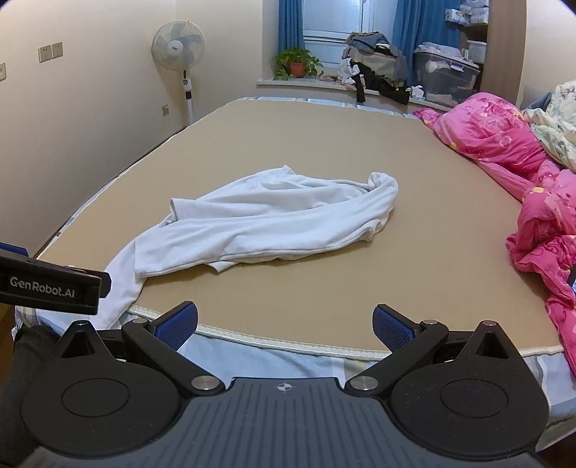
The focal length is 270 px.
[request] please estimate depth for the storage box at pixel <446, 77>
Answer in a sentence.
[reply] The storage box at pixel <446, 77> sits about 1.75 meters away.
[request] How far is the potted plant at pixel <296, 64> from where the picture was taken? Tell me briefly.
[reply] Maybe 2.19 meters.
[request] Is it more than 0.9 meters from the camera to the point at <163, 135>? True or false?
[reply] True
[request] So which is further, the point at <120, 185> or the point at <221, 20>? Answer in a sentence.
[reply] The more distant is the point at <221, 20>.
[request] depth of the standing fan at pixel <179, 61>
Tell me briefly.
[reply] About 1.70 meters.
